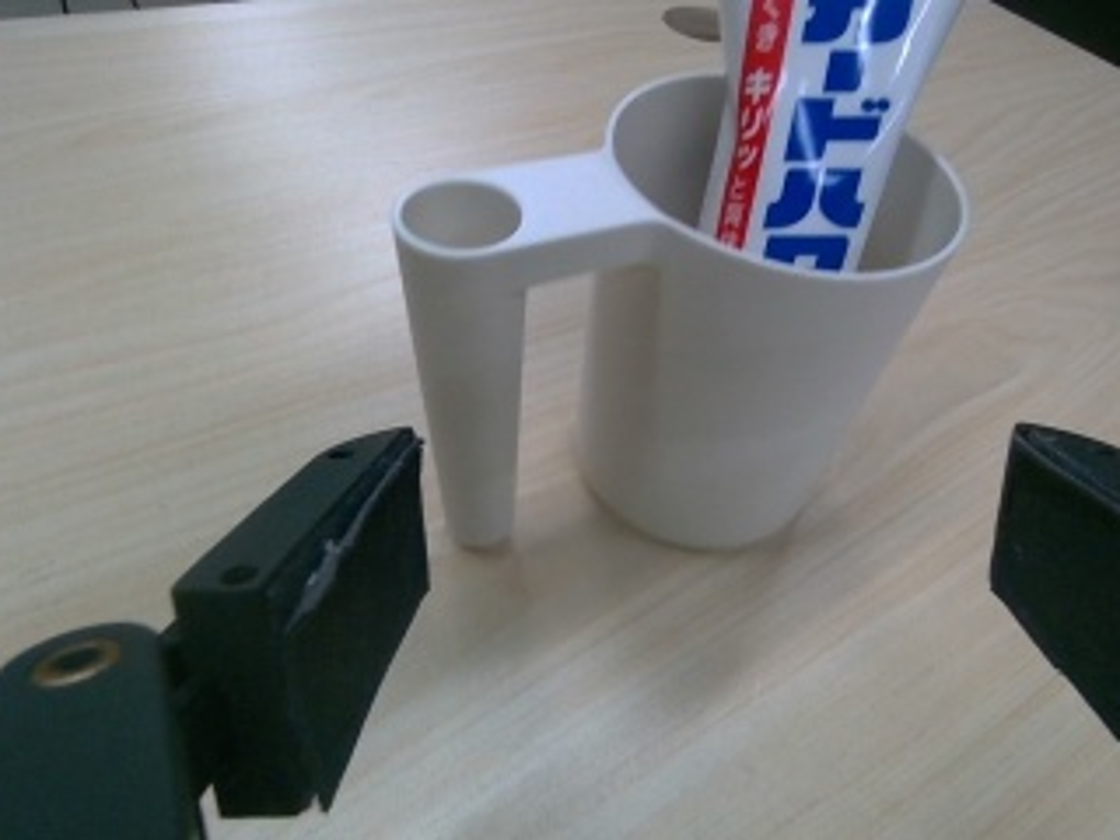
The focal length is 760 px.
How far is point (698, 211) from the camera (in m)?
0.196
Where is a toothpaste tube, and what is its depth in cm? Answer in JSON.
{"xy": [831, 61], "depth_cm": 14.0}
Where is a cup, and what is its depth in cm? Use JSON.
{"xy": [743, 341], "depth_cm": 14.3}
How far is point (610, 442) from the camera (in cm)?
18.6
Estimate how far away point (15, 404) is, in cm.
20.5
